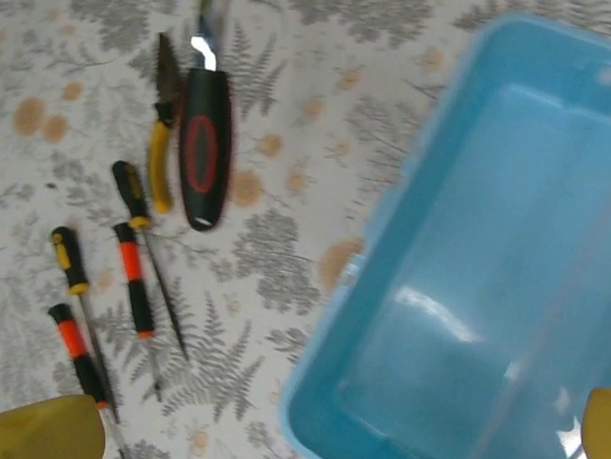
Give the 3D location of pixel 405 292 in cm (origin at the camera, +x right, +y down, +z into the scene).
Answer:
(6.7, 4.2, 32.1)

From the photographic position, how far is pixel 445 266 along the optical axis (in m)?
0.31

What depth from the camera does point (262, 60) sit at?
39.7cm

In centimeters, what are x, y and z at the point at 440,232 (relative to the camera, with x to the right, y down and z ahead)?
(9.0, 0.2, 31.8)

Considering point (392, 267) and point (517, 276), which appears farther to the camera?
point (392, 267)

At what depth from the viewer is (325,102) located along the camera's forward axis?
36.9 cm

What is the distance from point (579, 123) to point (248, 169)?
0.24m

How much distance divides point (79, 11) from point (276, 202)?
0.30m

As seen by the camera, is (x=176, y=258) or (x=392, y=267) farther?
(x=176, y=258)

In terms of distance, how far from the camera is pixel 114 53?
458 mm

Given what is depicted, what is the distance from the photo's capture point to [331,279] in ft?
1.13

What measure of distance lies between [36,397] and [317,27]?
1.271 feet

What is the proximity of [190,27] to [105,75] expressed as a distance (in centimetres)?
9.4

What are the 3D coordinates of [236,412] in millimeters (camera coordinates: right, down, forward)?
(-50, 133, 354)

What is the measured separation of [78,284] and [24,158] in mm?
153

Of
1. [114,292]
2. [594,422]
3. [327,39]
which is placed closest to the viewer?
[594,422]

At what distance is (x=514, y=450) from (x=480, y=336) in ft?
0.23

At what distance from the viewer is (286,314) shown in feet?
1.15

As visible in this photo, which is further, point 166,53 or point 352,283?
point 166,53

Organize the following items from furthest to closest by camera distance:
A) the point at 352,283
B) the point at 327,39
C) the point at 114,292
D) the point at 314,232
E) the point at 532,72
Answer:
the point at 114,292 > the point at 327,39 > the point at 314,232 > the point at 532,72 > the point at 352,283

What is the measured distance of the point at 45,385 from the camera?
0.42 m

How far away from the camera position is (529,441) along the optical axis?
0.28 meters

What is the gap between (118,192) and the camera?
1.340 ft
